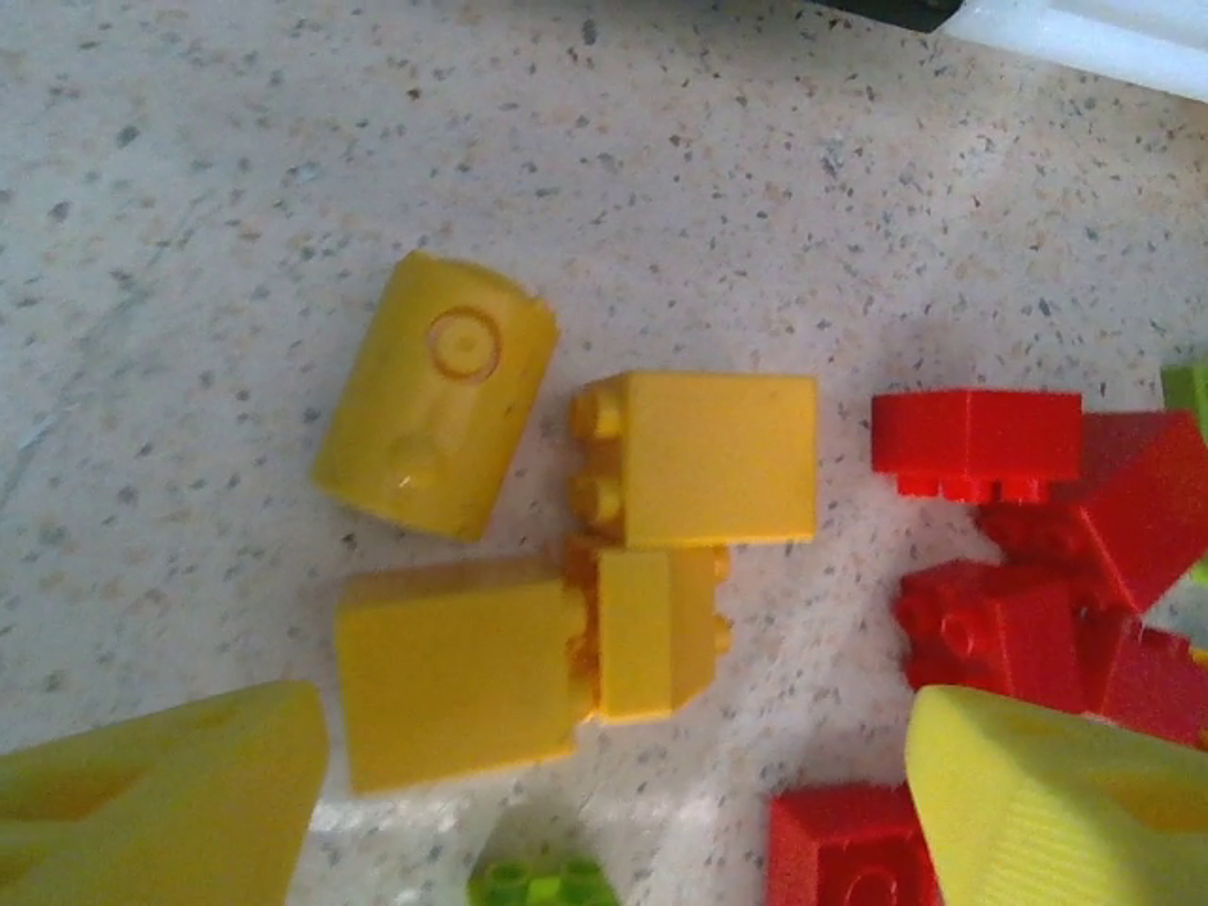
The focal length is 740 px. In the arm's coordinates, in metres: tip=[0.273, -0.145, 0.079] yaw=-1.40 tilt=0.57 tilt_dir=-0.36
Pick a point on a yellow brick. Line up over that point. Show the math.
Yellow brick: pixel (703, 461)
Going straight down, the gripper lands at: (550, 651)
Error right in the image ≈ 0.028 m
Error up in the image ≈ 0.033 m
Image right, in the arm's axes = (cos(yaw), sin(yaw)) = (cos(-1.40), sin(-1.40)) = (0.170, -0.985)
Image up, in the arm's axes = (-sin(yaw), cos(yaw)) = (0.985, 0.170)
Move = error right × image right + error up × image up = 0.028 × (0.170, -0.985) + 0.033 × (0.985, 0.170) = (0.037, -0.022) m
Target = tip + move = (0.273, -0.145) + (0.037, -0.022) = (0.310, -0.167) m
Length of the move = √(0.037² + (-0.022)²) = 0.043 m
Lined up before moving (within 0.02 m)? 0.043 ≥ 0.02, so no
